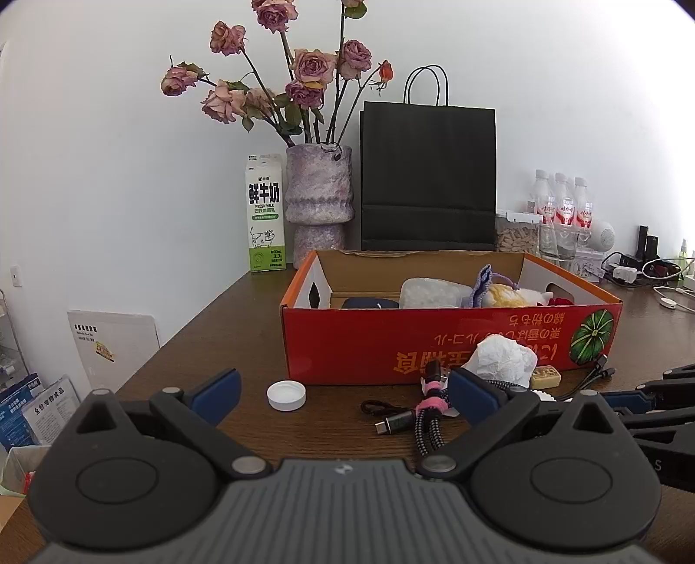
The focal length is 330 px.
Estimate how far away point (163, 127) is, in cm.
64.1
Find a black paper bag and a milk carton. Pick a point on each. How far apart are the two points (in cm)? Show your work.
Black paper bag: at (428, 174), depth ~ 55.2 cm
Milk carton: at (266, 213), depth ~ 59.9 cm
Gap in the image plane ~ 30.9 cm
Depth gap = 59.9 - 55.2 = 4.7 cm
Distance = sqrt(gap in the image plane**2 + depth gap**2) = sqrt(30.9**2 + 4.7**2) = 31.3 cm
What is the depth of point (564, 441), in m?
0.058
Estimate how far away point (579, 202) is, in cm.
60.1
